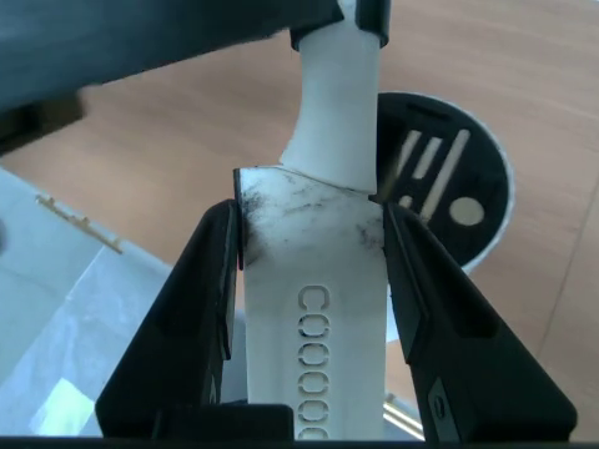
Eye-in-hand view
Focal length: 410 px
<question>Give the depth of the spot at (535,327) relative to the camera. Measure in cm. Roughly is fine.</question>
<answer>43cm</answer>
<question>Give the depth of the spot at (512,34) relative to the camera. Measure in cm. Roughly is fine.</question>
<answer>61cm</answer>
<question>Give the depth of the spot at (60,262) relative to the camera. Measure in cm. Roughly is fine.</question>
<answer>138cm</answer>
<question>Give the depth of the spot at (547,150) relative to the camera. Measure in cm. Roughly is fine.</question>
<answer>51cm</answer>
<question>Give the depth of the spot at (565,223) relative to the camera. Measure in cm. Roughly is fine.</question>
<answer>47cm</answer>
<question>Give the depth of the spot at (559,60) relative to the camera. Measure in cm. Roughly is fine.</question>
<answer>57cm</answer>
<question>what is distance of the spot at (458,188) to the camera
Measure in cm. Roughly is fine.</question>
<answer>28cm</answer>
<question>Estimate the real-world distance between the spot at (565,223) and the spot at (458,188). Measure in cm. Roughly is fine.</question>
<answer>28cm</answer>
